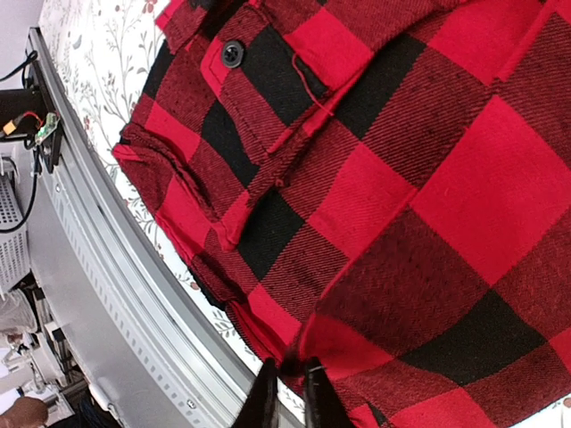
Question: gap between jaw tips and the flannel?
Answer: 6.6 cm.

